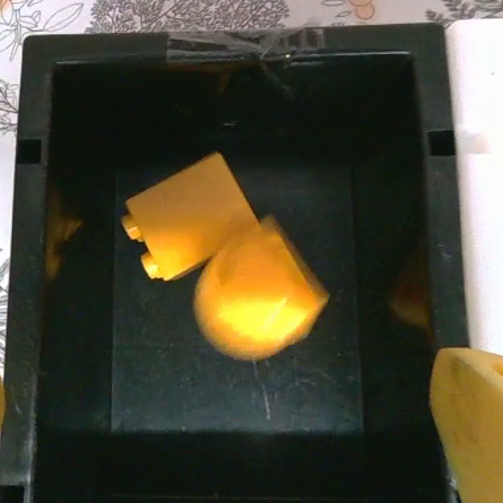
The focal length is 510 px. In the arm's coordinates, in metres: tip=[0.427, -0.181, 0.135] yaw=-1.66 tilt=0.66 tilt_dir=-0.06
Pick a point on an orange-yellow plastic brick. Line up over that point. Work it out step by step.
Orange-yellow plastic brick: pixel (182, 216)
Spot straight below the gripper: (220, 341)
Gap right in the image: about -0.013 m
Gap up in the image: about 0.041 m
Image right, in the arm's axes = (cos(yaw), sin(yaw)) = (cos(-1.66), sin(-1.66)) = (-0.089, -0.996)
Image up, in the arm's axes = (-sin(yaw), cos(yaw)) = (0.996, -0.089)
Move = gap right * image right + gap up * image up = -0.013 * (-0.089, -0.996) + 0.041 * (0.996, -0.089) = (0.042, 0.009) m
Target = tip + move = (0.427, -0.181) + (0.042, 0.009) = (0.469, -0.172) m
Length of the move = sqrt(0.042^2 + 0.009^2) = 0.043 m
Lined up before moving (within 0.02 m)? 0.043 >= 0.02, so no
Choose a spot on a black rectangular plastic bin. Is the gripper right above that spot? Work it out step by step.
Black rectangular plastic bin: pixel (37, 266)
Spot straight below the gripper: (220, 341)
Gap right in the image: about -0.048 m
Gap up in the image: about 0.023 m
Image right, in the arm's axes = (cos(yaw), sin(yaw)) = (cos(-1.66), sin(-1.66)) = (-0.089, -0.996)
Image up, in the arm's axes = (-sin(yaw), cos(yaw)) = (0.996, -0.089)
Move = gap right * image right + gap up * image up = -0.048 * (-0.089, -0.996) + 0.023 * (0.996, -0.089) = (0.027, 0.046) m
Target = tip + move = (0.427, -0.181) + (0.027, 0.046) = (0.454, -0.135) m
Length of the move = sqrt(0.027^2 + 0.046^2) = 0.053 m
Lined up (within 0.02 m)? 0.053 >= 0.02, so no
